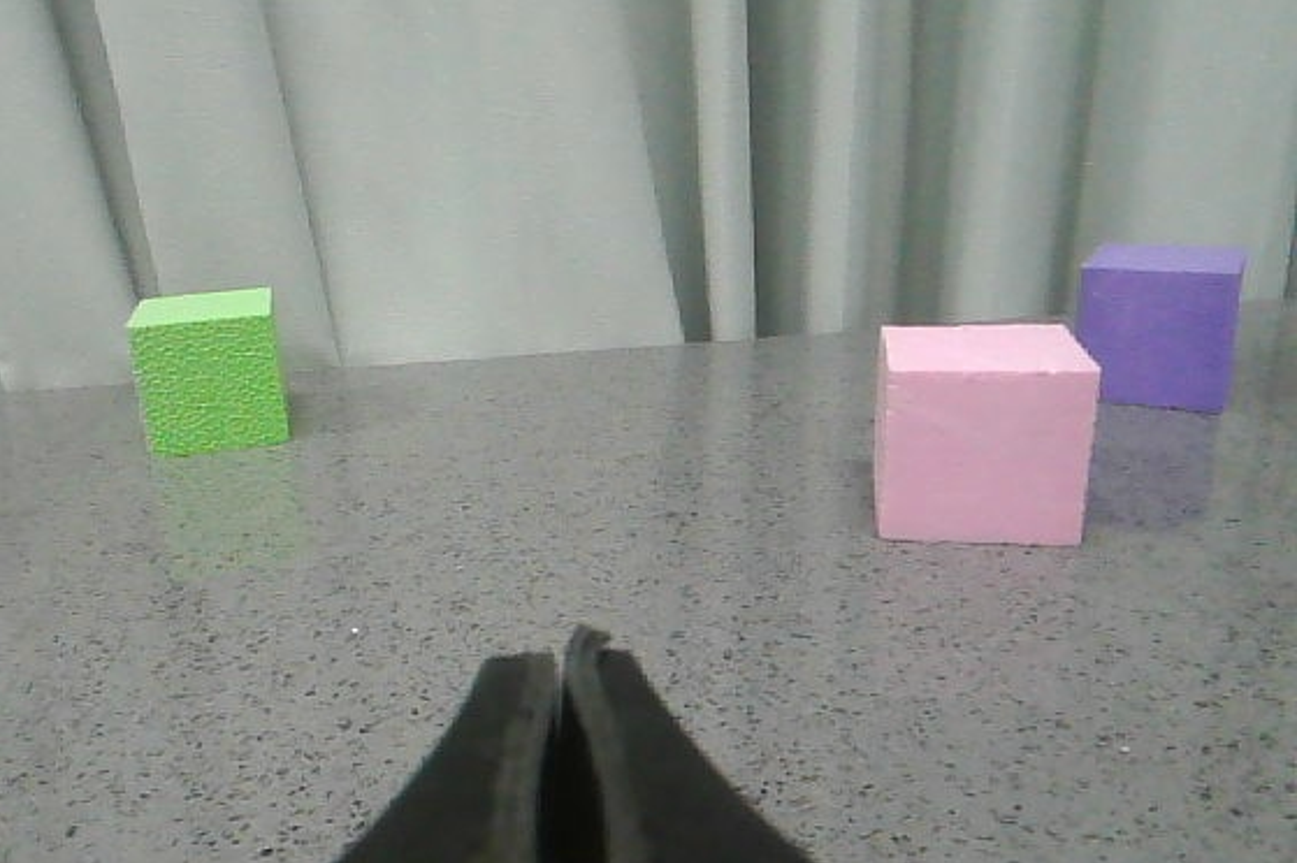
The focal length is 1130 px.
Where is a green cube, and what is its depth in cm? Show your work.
Position in the image: (209, 370)
Endpoints: (198, 294), (217, 450)
Size in the image = √((217 - 198)² + (450 - 294)²) = 157 px
True size ≈ 7.4 cm
Distance from the camera = focal length × true size / size in the image = 1130 × 7.4 / 157 = 53.3 cm
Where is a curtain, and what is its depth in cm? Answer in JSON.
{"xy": [509, 144], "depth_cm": 61.0}
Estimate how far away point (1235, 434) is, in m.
0.46
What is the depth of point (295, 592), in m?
0.37
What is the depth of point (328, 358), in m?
0.64
